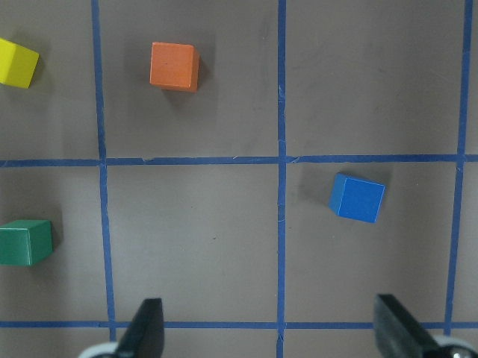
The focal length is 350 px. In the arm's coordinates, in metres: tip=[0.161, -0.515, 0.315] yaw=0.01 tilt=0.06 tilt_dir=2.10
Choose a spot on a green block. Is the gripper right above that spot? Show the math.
Green block: at (25, 239)
Spot straight below the gripper: (256, 206)
Error right in the picture ≈ -0.296 m
Error up in the picture ≈ -0.029 m
Picture right, in the arm's axes = (cos(yaw), sin(yaw)) = (cos(0.01), sin(0.01)) = (1.000, 0.010)
Picture up, in the arm's axes = (-sin(yaw), cos(yaw)) = (-0.010, 1.000)
Move = error right * picture right + error up * picture up = -0.296 * (1.000, 0.010) + (-0.029) * (-0.010, 1.000) = (-0.296, -0.032) m
Goal = tip + move = (0.161, -0.515) + (-0.296, -0.032) = (-0.135, -0.547) m
Length of the move = sqrt((-0.296)^2 + (-0.032)^2) = 0.298 m
Lined up (within 0.02 m)? 0.298 >= 0.02, so no
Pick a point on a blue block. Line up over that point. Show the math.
Blue block: at (355, 198)
Spot straight below the gripper: (256, 206)
Error right in the picture ≈ 0.119 m
Error up in the picture ≈ 0.015 m
Picture right, in the arm's axes = (cos(yaw), sin(yaw)) = (cos(0.01), sin(0.01)) = (1.000, 0.010)
Picture up, in the arm's axes = (-sin(yaw), cos(yaw)) = (-0.010, 1.000)
Move = error right * picture right + error up * picture up = 0.119 * (1.000, 0.010) + 0.015 * (-0.010, 1.000) = (0.119, 0.016) m
Goal = tip + move = (0.161, -0.515) + (0.119, 0.016) = (0.280, -0.499) m
Length of the move = sqrt(0.119^2 + 0.016^2) = 0.120 m
Already lined up (within 0.02 m)? 0.120 >= 0.02, so no
